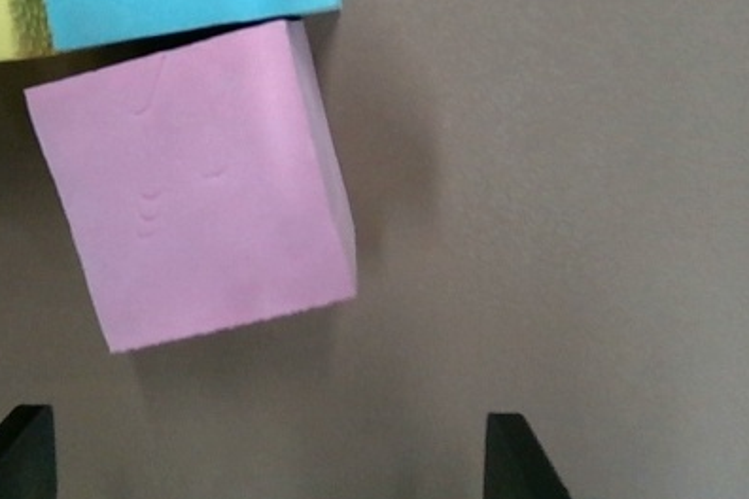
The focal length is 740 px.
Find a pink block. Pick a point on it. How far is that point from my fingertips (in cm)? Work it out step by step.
Where the fingertips would meet: pixel (272, 449), depth ≈ 16.4 cm
Pink block: pixel (191, 159), depth ≈ 15.7 cm
Forward = object depth - fingertip depth = 15.7 - 16.4 = -0.7 cm
Right of the fingertips ≈ -1.7 cm
Down from the fingertips ≈ -6.5 cm
Total distance = √(forward² + right² + down²) = √((-0.7)² + (-1.7)² + (-6.5)²) = 6.8 cm
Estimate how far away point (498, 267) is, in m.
0.22
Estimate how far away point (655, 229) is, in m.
0.22
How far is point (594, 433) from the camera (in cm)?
23.5
